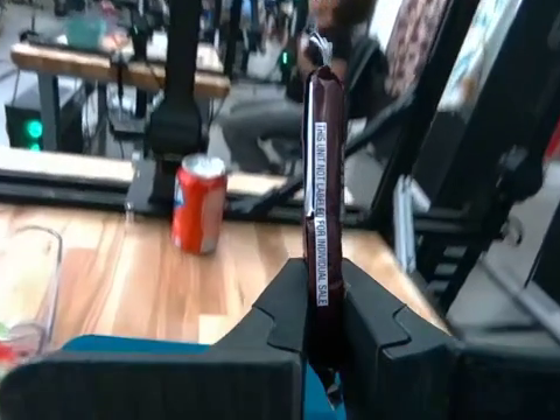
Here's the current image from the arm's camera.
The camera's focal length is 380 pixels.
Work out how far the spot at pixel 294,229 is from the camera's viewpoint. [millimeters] 634 mm
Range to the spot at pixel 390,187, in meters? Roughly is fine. 0.64 m
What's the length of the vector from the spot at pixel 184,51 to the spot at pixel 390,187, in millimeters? 382 mm
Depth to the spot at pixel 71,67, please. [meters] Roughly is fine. 1.37 m
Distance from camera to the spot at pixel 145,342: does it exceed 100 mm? yes
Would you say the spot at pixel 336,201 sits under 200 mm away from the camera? yes
